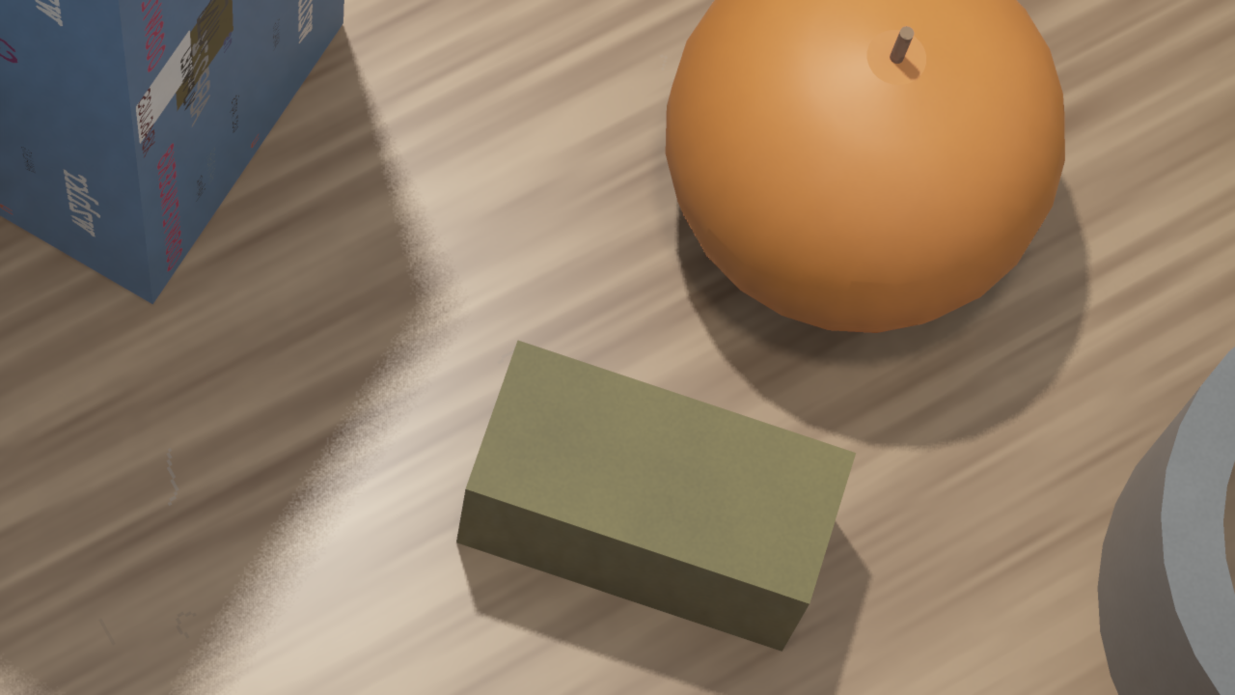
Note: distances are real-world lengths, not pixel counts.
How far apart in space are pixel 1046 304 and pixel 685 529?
0.100 m

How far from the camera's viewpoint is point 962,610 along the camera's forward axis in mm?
616

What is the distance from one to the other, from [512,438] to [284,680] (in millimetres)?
63

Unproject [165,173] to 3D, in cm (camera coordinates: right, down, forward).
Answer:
(-7.9, -3.0, 57.6)

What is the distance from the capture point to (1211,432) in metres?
0.580

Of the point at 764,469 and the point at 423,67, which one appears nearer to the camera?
the point at 764,469

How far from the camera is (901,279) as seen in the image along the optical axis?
585 mm

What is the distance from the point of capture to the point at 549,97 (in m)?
0.642

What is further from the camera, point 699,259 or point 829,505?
point 699,259

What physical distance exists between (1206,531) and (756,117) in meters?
0.106

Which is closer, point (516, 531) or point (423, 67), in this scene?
point (516, 531)

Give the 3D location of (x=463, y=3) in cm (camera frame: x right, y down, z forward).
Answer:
(-3.0, -6.7, 64.7)

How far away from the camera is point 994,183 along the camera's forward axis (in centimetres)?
58.1

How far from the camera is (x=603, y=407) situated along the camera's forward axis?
23.06 inches

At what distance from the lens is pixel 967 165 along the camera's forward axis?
577 mm

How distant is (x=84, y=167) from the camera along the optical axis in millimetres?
571
